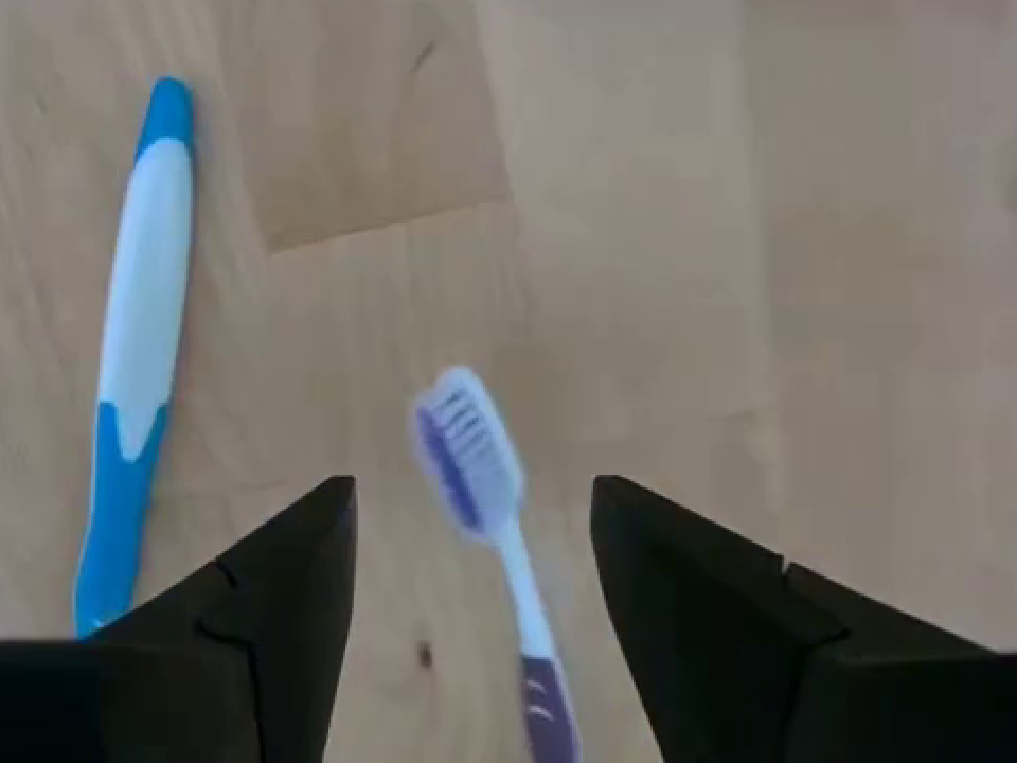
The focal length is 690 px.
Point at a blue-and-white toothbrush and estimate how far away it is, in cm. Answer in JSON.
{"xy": [134, 338], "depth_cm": 13.0}
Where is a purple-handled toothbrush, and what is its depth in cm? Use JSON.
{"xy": [484, 520], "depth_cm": 14.5}
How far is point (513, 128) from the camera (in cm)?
12.8
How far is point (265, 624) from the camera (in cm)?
6.1
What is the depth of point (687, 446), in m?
0.141
